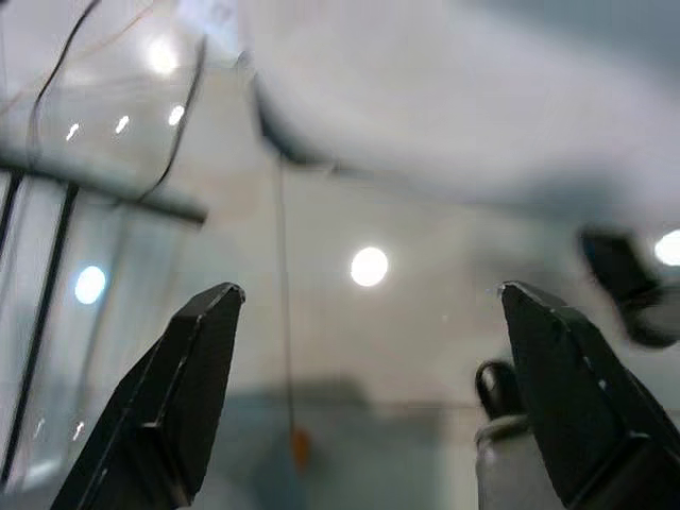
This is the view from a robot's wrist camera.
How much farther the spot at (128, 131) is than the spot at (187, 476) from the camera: 79.4 cm.
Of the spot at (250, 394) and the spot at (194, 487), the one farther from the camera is the spot at (250, 394).
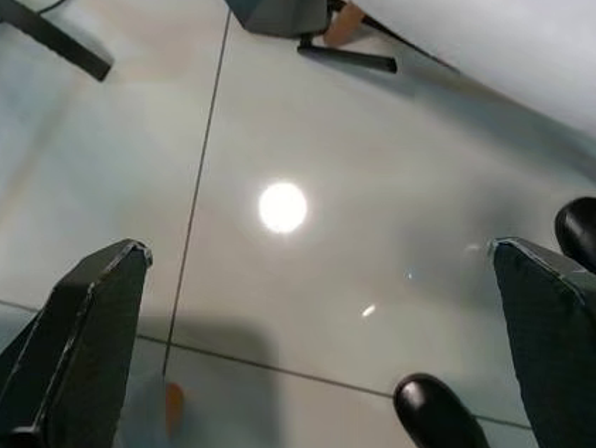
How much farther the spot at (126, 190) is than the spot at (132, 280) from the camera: 65.6 cm.
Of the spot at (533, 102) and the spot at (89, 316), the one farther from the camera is the spot at (533, 102).
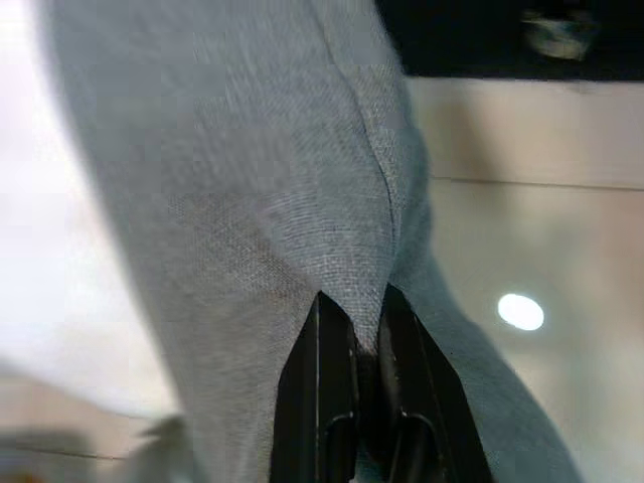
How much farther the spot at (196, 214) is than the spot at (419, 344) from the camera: 6.2 cm.
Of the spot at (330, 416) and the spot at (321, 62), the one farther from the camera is the spot at (321, 62).
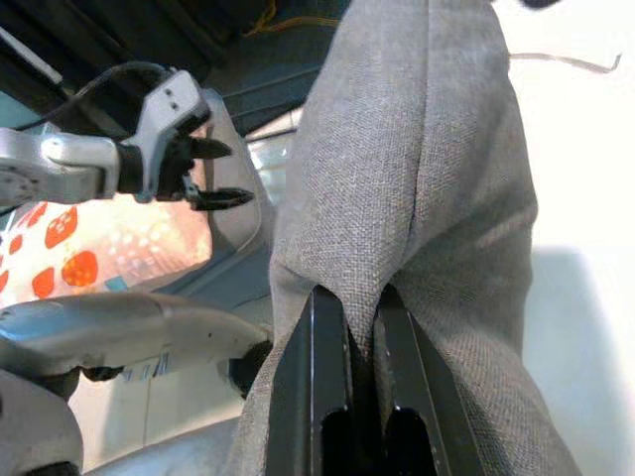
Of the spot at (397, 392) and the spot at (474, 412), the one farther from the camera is the spot at (474, 412).
